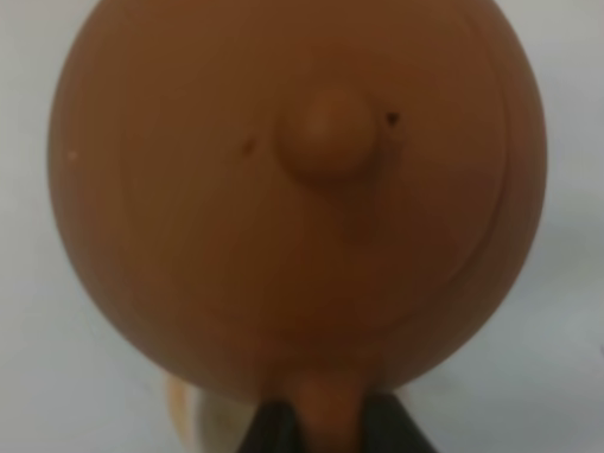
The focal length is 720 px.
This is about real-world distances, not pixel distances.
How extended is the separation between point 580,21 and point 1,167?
23.7 centimetres

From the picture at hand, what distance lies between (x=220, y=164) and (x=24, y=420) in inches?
6.75

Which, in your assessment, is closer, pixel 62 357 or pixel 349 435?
pixel 349 435

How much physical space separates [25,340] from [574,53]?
9.61 inches

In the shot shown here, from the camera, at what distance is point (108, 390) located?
0.881 ft

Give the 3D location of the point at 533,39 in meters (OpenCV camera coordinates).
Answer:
(0.095, -0.076, 0.301)

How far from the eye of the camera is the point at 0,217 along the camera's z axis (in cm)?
26.6

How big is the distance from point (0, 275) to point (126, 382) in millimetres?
60

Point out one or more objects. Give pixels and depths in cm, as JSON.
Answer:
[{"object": "teapot", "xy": [296, 174], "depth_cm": 13.6}]

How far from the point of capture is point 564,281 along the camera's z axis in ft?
0.963

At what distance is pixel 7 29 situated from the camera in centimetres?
26.9

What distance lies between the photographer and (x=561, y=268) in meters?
0.294

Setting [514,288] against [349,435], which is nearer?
[349,435]

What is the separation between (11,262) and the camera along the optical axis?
0.867 feet

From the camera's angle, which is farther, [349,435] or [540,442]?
[540,442]

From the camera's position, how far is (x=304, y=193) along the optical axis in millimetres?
136

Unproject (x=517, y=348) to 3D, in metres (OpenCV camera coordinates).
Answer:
(0.086, 0.049, 0.290)

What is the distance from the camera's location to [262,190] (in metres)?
0.135
